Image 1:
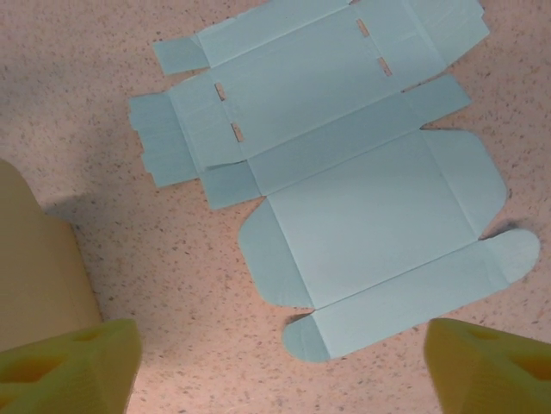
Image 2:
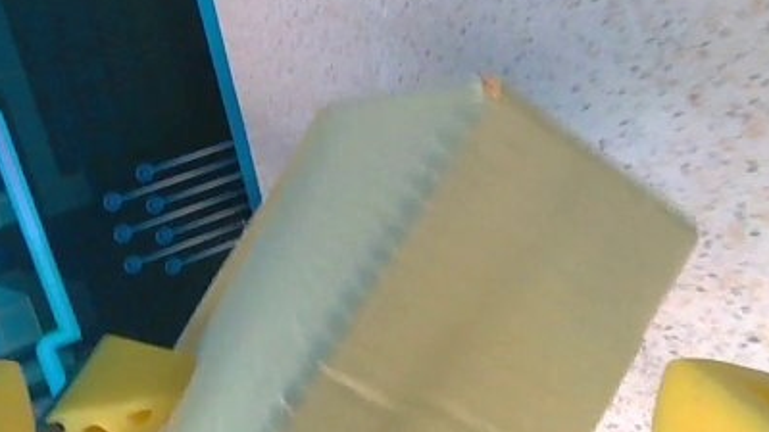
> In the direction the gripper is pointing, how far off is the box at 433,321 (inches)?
0.3 inches
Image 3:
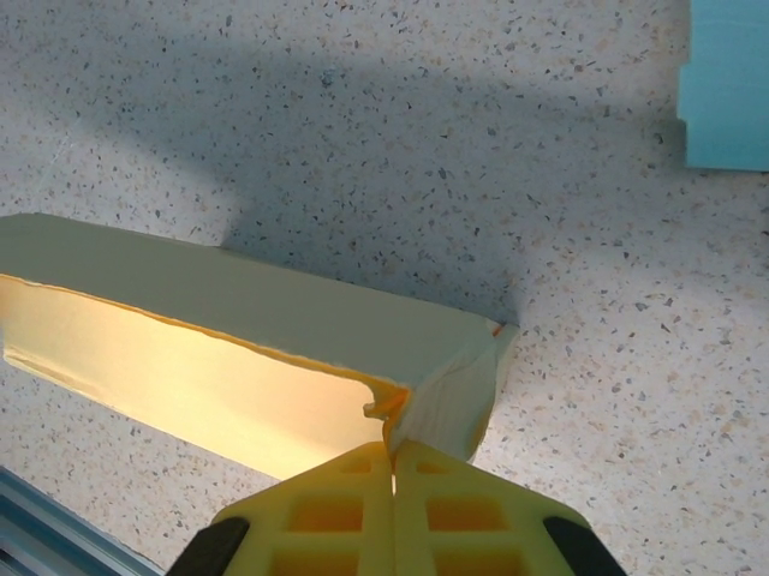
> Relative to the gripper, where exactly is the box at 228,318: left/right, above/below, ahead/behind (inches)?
1.5 inches to the left, 0.7 inches up, 1.1 inches forward
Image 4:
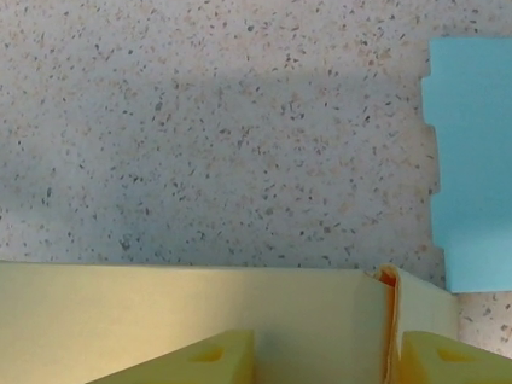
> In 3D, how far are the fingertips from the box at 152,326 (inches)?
1.6 inches
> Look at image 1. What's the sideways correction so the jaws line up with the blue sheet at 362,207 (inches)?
2.7 inches to the right
